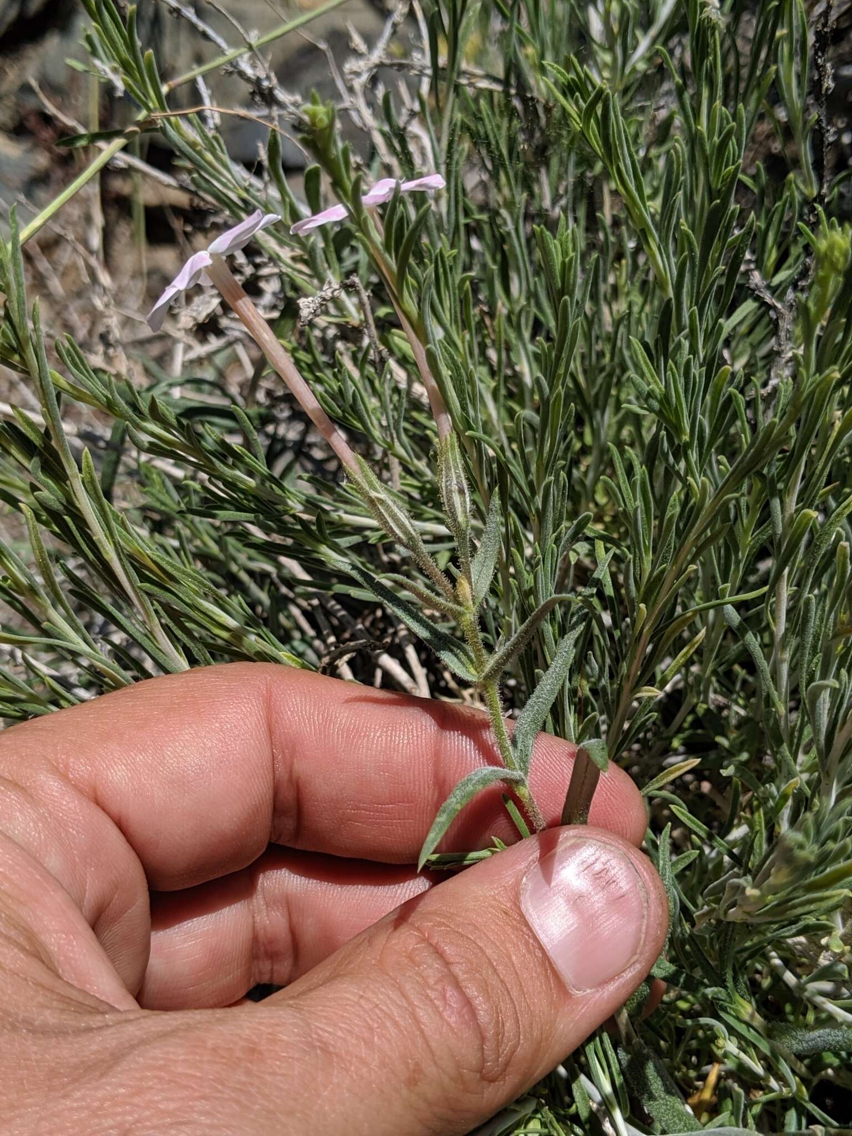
Which is the closer of the two, the green stem at <498, 716> or the surface at <250, 744>?
green stem at <498, 716>
Which is the closer of the two, the surface at <283, 959> or the slender flower tube at <385, 272>?
slender flower tube at <385, 272>
The slender flower tube at <385, 272> to the green stem at <498, 716>, how far? Measure in mm. No need to be exact. Digits only.
54
How far are the surface at <134, 916> and the surface at <283, 959> from each other? Measure in mm. No need to be exact. Digits only.
44
What is the direct line distance between the surface at <250, 744> and the surface at <136, 578>? Measure in mm. No need to be exact. Digits only.
37
please estimate depth for the surface at <136, 578>
Measure in mm. No need to be exact. Digits only.
177
distance camera the surface at <134, 916>
Measure in mm. No need to be exact. Digits only.
188
